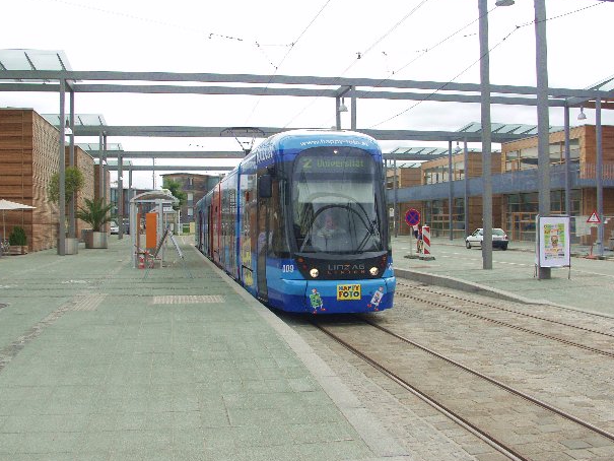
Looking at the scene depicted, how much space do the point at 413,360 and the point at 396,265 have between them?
1680 centimetres

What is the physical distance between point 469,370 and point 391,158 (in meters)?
51.5

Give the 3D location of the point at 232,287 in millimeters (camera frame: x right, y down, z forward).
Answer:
(-1671, 1294, 15557)

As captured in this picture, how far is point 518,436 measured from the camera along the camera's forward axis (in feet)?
18.2

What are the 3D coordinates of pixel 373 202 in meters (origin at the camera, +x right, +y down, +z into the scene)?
(1.13, -0.47, 11.67)

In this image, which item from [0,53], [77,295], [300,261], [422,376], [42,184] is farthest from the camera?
[42,184]

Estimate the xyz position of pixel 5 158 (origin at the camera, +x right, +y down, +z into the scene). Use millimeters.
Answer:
(-13974, -3317, 31863)

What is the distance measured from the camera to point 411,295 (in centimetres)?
1645

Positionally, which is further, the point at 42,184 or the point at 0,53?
the point at 42,184

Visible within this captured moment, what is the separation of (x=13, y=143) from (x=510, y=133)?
31443 mm

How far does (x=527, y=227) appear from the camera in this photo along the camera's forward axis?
49590mm

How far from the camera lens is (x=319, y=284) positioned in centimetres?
1105

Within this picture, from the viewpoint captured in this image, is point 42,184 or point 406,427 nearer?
point 406,427

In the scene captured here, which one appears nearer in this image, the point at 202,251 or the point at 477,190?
the point at 202,251

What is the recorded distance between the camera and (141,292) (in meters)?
14.7

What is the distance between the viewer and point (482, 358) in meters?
8.72

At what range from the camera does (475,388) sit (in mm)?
7148

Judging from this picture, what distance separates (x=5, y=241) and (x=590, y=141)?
34468mm

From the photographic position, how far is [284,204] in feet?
37.5

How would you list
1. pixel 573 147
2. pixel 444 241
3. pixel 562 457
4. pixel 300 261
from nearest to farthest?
pixel 562 457 < pixel 300 261 < pixel 573 147 < pixel 444 241

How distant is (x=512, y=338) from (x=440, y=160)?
56.5 metres

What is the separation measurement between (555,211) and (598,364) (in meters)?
39.8

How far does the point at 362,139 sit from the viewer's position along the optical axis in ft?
39.7
